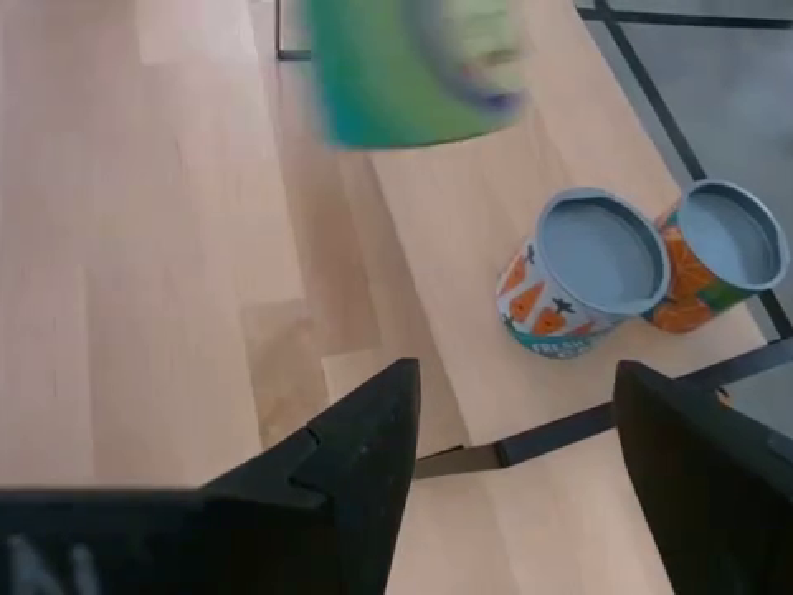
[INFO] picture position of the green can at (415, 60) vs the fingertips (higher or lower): higher
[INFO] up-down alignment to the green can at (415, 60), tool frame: up 2.5in
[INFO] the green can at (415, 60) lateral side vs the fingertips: left
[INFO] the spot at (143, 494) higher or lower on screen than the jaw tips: lower
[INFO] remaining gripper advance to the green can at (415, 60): 2.1in
